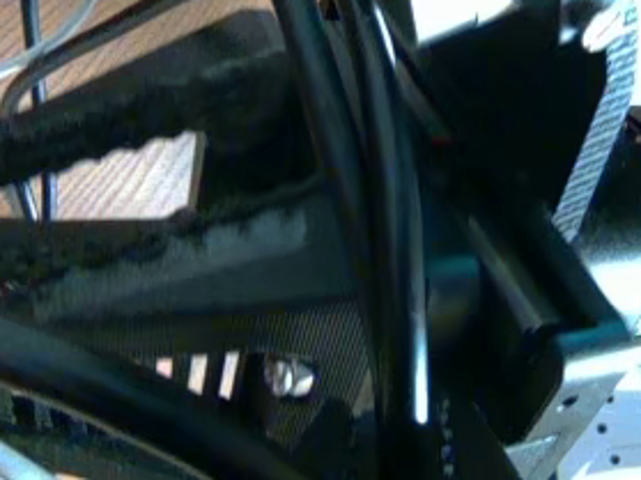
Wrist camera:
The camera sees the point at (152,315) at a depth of 4 inches.
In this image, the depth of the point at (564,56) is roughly 4 inches.
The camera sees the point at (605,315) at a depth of 4 inches.
